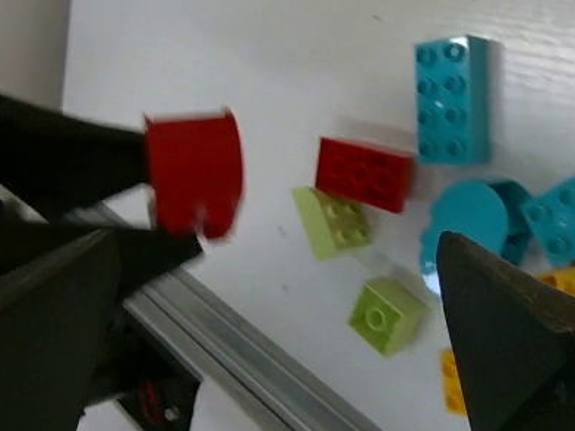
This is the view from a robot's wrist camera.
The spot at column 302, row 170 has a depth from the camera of 38.8 centimeters.
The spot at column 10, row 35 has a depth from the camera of 65.1 centimeters.
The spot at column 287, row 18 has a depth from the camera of 38.4 centimeters.
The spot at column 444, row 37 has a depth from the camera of 29.9 centimeters.
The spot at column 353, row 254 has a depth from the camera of 36.3 centimeters.
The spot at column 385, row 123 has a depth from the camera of 33.3 centimeters.
